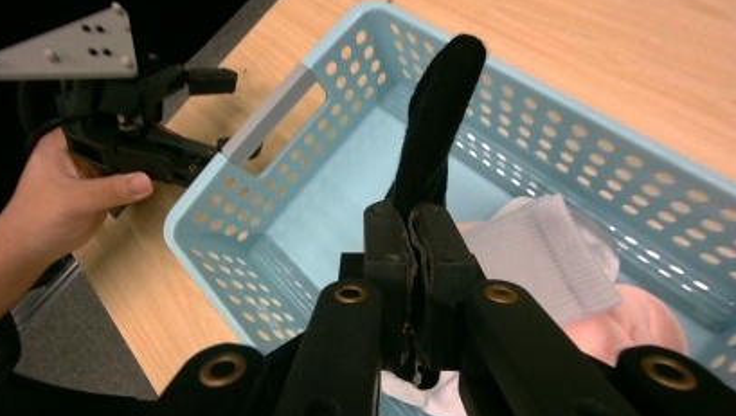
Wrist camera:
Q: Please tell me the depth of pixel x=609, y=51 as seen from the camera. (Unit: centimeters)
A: 28.6 centimeters.
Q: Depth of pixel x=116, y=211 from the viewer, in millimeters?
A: 371 millimeters.
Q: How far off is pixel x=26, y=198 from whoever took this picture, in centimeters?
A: 27.8 centimeters.
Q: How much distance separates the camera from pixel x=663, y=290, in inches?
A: 9.1 inches.
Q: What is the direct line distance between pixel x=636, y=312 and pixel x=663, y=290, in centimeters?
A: 2.8 centimeters.
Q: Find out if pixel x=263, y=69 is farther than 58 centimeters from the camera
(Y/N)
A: N.
